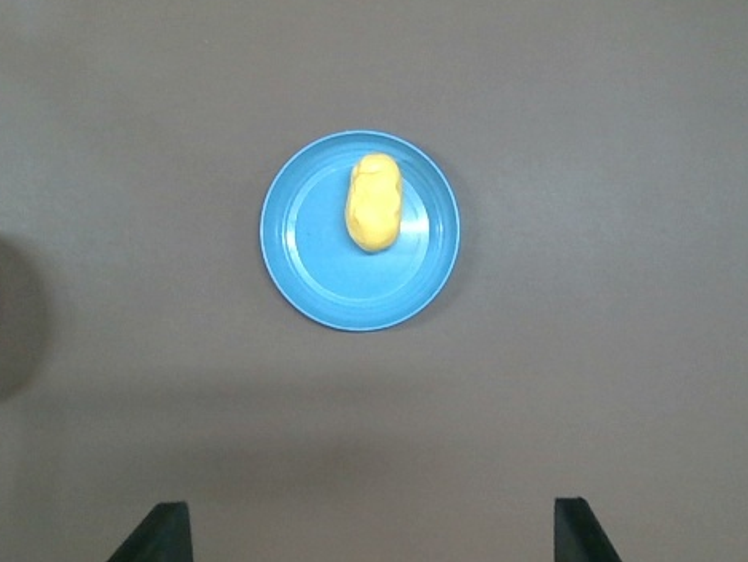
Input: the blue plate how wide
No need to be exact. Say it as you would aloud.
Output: Twenty centimetres.
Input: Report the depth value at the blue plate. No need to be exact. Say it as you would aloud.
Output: Sixty-two centimetres.
